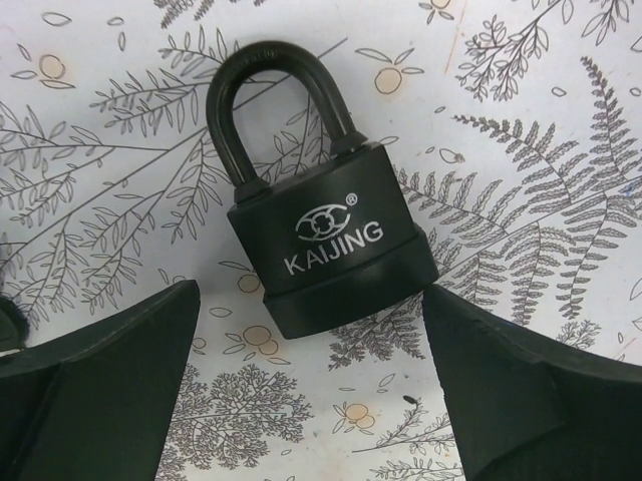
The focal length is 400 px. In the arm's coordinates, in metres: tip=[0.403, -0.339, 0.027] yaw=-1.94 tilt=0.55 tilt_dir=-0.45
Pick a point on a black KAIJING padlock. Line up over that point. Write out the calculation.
Black KAIJING padlock: at (337, 251)
Spot straight below the gripper: (309, 291)
Gap right in the picture ≈ 0.009 m
Gap up in the picture ≈ 0.025 m
Picture right, in the arm's axes = (cos(yaw), sin(yaw)) = (cos(-1.94), sin(-1.94)) = (-0.361, -0.933)
Picture up, in the arm's axes = (-sin(yaw), cos(yaw)) = (0.933, -0.361)
Move = gap right × picture right + gap up × picture up = 0.009 × (-0.361, -0.933) + 0.025 × (0.933, -0.361) = (0.020, -0.017) m
Target = tip + move = (0.403, -0.339) + (0.020, -0.017) = (0.423, -0.356) m
Length of the move = √(0.020² + (-0.017)²) = 0.026 m
Lined up to begin with (within 0.02 m)? 0.026 ≥ 0.02, so no
